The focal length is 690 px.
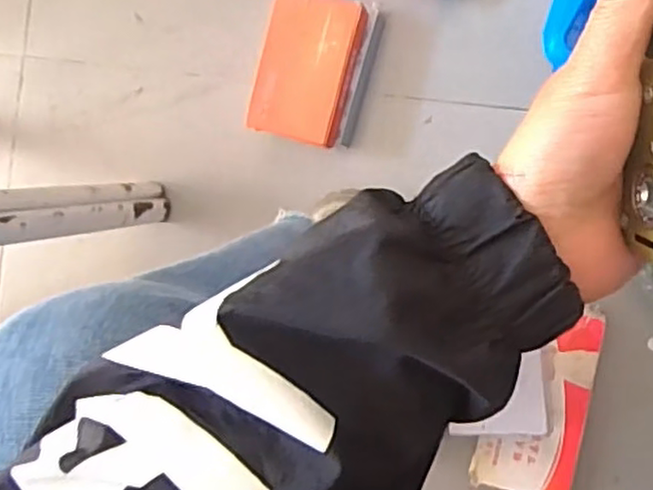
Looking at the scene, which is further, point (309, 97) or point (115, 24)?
point (115, 24)

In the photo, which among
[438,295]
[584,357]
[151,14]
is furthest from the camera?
[151,14]

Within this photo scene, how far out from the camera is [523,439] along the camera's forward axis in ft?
2.007

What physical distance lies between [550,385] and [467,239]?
1.481 feet

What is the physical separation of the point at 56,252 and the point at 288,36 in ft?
1.092

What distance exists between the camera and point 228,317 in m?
0.198

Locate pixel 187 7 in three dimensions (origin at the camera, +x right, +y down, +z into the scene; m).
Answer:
(-0.140, -0.246, 0.729)

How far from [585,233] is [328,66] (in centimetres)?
45.8

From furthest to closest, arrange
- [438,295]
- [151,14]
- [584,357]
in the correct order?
[151,14] → [584,357] → [438,295]

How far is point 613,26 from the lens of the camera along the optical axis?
181mm

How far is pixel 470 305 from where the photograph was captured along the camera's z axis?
19.6 cm

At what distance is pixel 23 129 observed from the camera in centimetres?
79.1

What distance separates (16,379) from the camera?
0.264 meters

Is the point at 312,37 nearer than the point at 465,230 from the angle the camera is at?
No

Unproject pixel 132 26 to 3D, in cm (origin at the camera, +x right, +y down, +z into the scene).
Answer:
(-19.6, -22.7, 74.3)

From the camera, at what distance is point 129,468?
20.5 cm

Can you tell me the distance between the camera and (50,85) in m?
0.776

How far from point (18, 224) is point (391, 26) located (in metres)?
0.362

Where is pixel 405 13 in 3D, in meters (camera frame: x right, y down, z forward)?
(0.077, -0.225, 0.649)

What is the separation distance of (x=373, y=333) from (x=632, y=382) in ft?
1.638

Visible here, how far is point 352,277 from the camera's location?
0.191 meters
